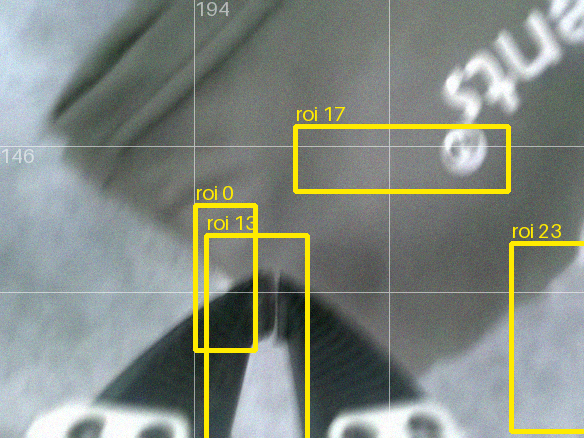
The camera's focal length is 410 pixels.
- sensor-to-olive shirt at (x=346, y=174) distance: 0.156 m.
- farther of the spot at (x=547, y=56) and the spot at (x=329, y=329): The spot at (x=547, y=56).
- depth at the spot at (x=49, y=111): 0.153 m.
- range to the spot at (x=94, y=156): 0.160 m.
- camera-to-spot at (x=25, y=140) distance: 0.157 m.
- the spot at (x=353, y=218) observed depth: 0.161 m.
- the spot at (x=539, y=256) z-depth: 0.175 m.
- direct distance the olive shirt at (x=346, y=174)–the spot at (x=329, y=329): 0.068 m.
